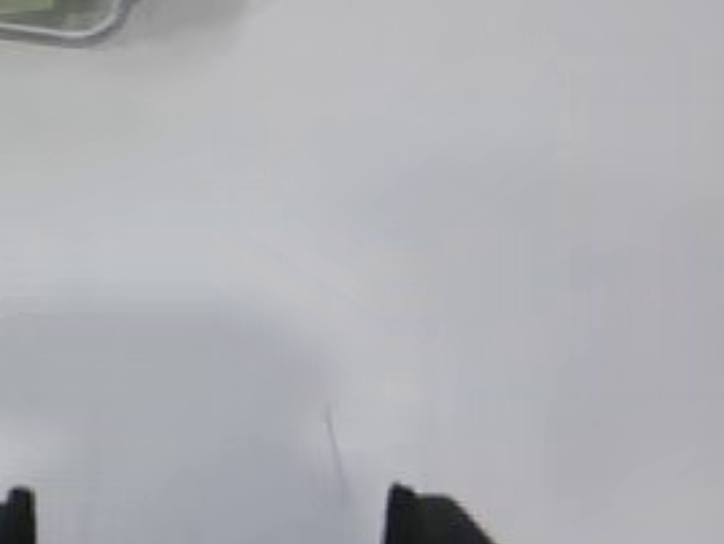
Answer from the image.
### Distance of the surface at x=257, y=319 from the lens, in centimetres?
About 37 centimeters

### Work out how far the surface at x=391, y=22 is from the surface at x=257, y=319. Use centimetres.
About 13 centimeters

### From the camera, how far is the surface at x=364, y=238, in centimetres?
About 40 centimeters

